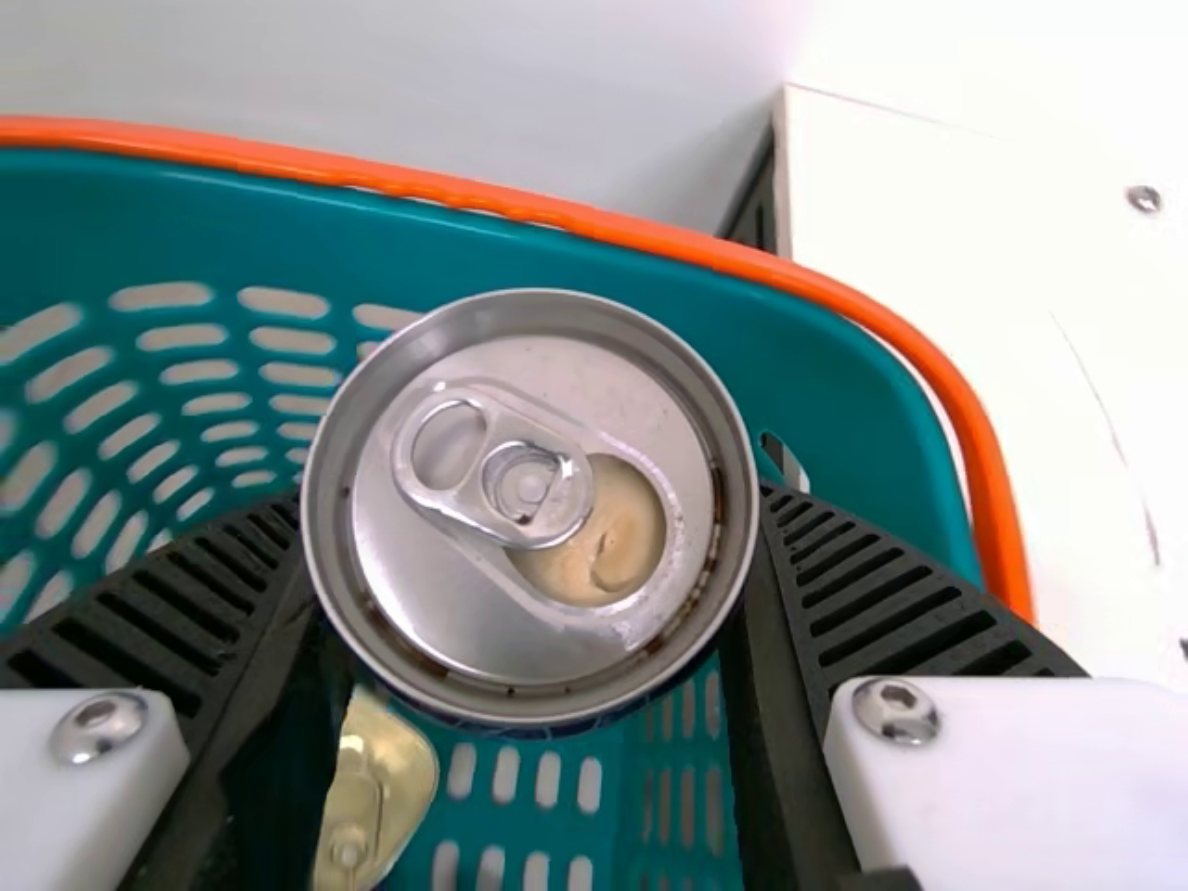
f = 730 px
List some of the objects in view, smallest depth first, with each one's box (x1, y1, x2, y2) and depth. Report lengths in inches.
- teal plastic basket: [0, 148, 978, 891], 9.0 in
- gold metallic object: [314, 689, 438, 891], 9.7 in

